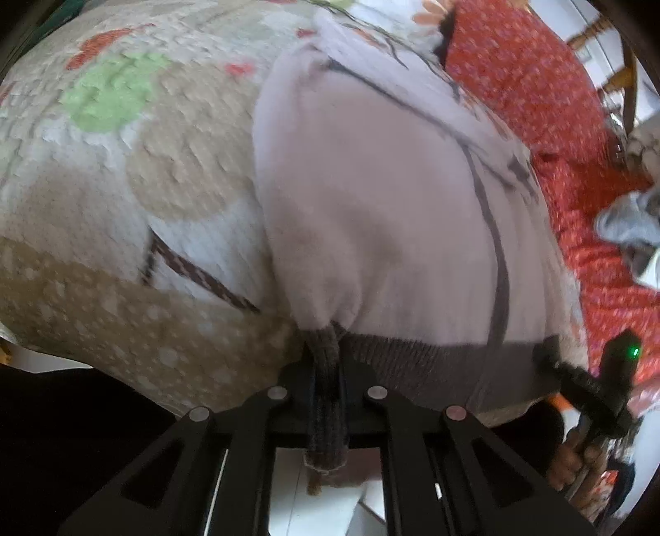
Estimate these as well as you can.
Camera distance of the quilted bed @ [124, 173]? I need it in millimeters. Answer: Approximately 87 millimeters
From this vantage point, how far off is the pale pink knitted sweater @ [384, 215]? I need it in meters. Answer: Approximately 0.14 meters
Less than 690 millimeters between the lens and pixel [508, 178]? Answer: Yes
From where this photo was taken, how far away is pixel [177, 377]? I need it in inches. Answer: Approximately 3 inches
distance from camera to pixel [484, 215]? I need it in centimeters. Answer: Approximately 20 centimeters
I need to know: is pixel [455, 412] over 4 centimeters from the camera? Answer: Yes
